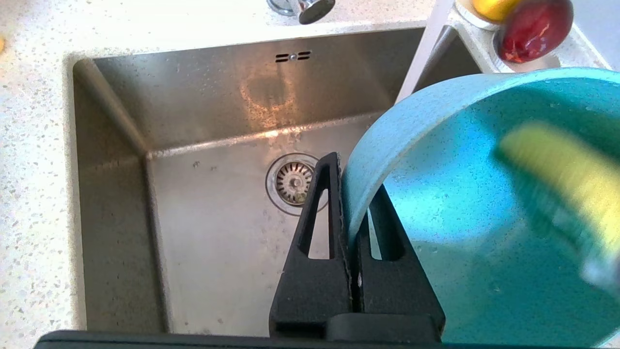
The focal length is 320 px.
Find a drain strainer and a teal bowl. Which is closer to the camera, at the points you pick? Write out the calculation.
Drain strainer: pixel (291, 170), depth ≈ 51.3 cm
Teal bowl: pixel (476, 235), depth ≈ 16.9 cm
Compare the depths: 16.9 < 51.3
Closer to the camera: teal bowl
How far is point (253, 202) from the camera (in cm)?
48.6
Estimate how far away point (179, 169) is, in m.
0.474
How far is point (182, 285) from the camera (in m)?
0.422
